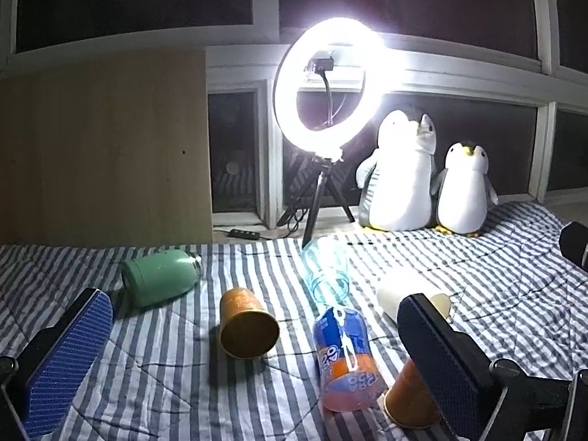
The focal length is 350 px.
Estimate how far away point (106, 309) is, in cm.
10.2
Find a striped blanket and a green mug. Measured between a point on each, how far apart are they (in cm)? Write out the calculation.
Striped blanket: at (167, 415), depth ≈ 31.3 cm
Green mug: at (157, 277), depth ≈ 50.7 cm
Offset in the image plane ≈ 12.3 cm
Depth offset = 50.7 - 31.3 = 19.4 cm
Straight-line distance = √(offset in the image plane² + depth offset²) = √(12.3² + 19.4²) = 23.0 cm
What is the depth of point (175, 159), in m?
0.70
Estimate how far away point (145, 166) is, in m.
0.70
